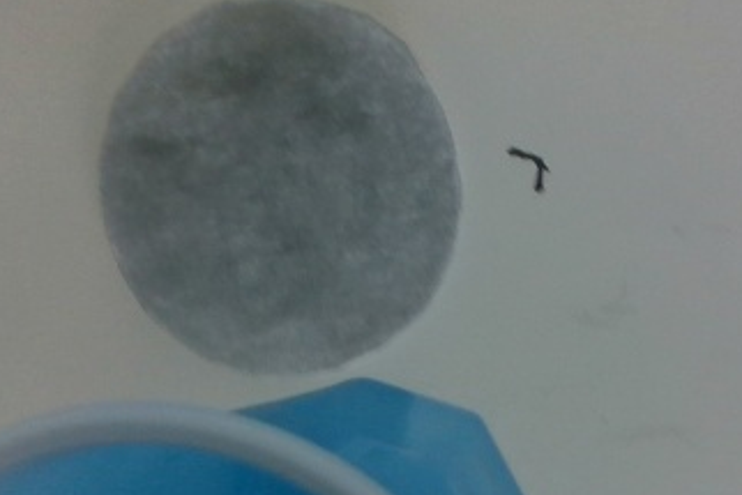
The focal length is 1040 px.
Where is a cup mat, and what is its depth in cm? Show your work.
Location: (284, 180)
Endpoints: (100, 185), (459, 185)
Span in pixels = 459 - 100 = 359 px
True span ~ 8.6 cm
Depth = focal length * true span / span in pixels = 1040 * 8.6 / 359 = 24.9 cm
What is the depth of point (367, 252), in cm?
25.0
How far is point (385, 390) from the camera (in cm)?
25.6
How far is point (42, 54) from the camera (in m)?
0.252
